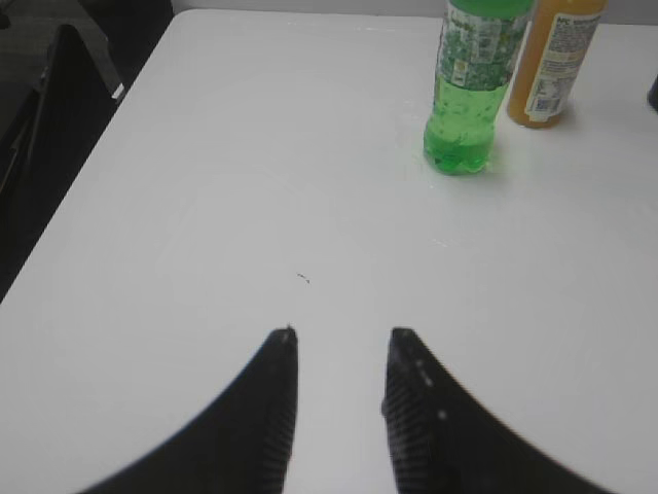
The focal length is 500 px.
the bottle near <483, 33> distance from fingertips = 306 millimetres
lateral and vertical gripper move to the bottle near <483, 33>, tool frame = right by 101 millimetres and up by 78 millimetres
